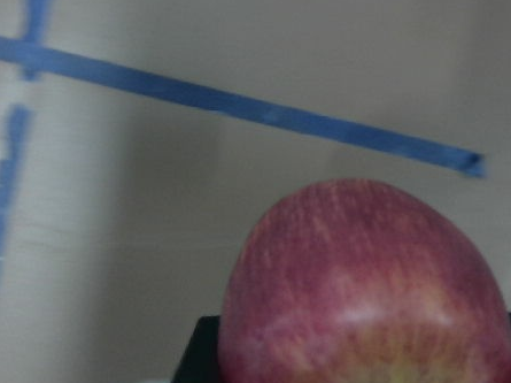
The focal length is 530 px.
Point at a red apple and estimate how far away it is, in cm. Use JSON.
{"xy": [364, 311], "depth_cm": 12.5}
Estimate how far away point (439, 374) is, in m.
0.125
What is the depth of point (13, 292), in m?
0.239
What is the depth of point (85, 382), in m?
0.250
